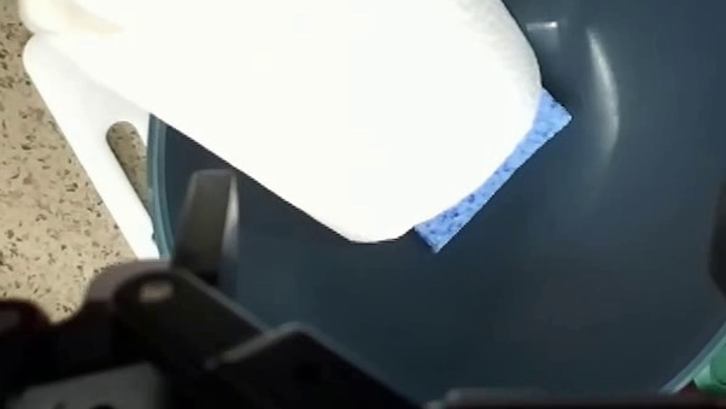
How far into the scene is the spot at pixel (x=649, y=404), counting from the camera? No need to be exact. Maybe 0.10 m.
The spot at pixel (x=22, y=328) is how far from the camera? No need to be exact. It's 0.11 m away.
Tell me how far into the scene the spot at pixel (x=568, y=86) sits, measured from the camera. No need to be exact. Depth: 0.48 m.
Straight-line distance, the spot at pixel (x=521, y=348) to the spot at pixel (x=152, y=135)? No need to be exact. It comes to 0.23 m.
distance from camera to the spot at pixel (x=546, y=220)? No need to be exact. It's 0.49 m away.
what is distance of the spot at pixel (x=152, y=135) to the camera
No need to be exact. Estimated at 0.33 m.
